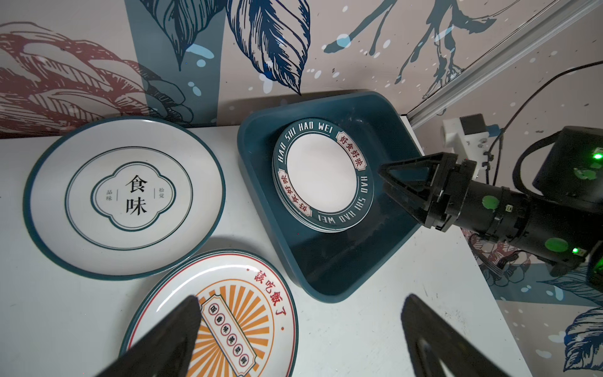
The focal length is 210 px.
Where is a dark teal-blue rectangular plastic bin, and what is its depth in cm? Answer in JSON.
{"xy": [329, 262], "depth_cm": 32.9}
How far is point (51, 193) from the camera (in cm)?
21.2
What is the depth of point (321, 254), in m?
0.330
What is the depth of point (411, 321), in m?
0.087
